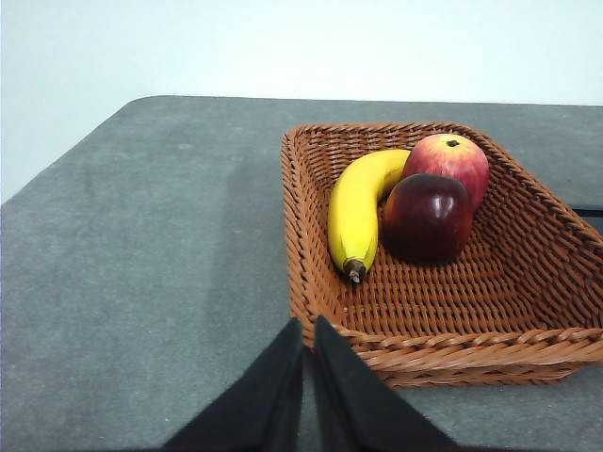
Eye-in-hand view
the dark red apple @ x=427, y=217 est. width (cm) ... 6.1
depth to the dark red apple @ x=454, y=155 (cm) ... 33.1
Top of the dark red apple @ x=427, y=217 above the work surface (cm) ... 7.1
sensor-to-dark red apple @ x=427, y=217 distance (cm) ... 29.0
